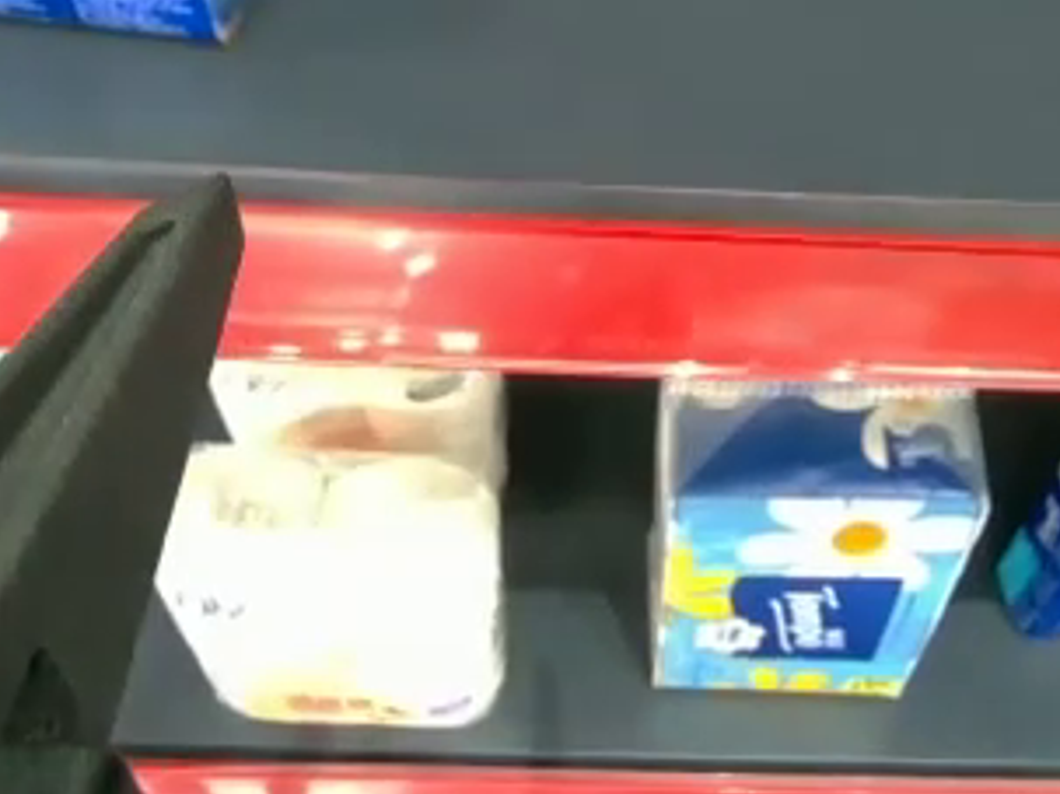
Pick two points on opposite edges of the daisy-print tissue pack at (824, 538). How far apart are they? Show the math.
Actual span ≈ 13.7 cm
Edge pixels: (659, 534), (970, 542)
Span in the image = √((970 - 659)² + (542 - 534)²) = 311 px
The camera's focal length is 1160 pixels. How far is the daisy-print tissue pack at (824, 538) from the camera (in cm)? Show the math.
Depth = focal length × actual span / span in the image = 1160 × 13.7 / 311 = 51.1 cm
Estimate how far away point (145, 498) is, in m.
0.101
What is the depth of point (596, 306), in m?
0.284
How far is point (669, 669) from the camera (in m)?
0.608
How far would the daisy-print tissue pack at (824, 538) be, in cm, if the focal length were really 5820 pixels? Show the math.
Depth = focal length × actual span / span in the image = 5820 × 13.7 / 311 = 256.4 cm
